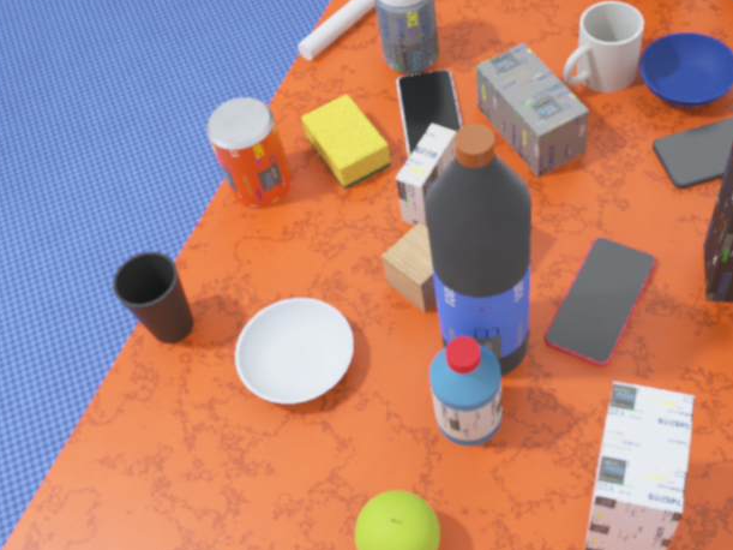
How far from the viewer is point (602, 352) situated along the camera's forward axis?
36.80 inches

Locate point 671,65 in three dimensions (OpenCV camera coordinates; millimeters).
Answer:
(368, -253, 1134)

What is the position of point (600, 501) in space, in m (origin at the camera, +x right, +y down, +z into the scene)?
(0.178, 0.172, 0.713)

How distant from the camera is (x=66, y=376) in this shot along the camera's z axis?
1786 millimetres

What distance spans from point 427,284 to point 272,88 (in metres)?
1.27

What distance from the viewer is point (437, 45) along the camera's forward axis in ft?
3.86

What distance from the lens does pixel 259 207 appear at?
1.10 metres

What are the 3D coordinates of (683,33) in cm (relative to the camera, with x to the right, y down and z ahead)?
(37.9, -28.9, 112.3)

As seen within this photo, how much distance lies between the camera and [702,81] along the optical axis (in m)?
1.12

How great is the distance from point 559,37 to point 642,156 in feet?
0.71

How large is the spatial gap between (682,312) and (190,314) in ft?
1.67

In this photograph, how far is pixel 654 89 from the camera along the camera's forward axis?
1080 mm

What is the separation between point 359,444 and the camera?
92.5 cm

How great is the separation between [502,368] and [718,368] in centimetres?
21.2

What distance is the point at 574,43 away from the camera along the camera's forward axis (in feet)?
3.88

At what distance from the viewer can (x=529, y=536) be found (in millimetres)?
853

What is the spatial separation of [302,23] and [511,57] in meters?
1.24
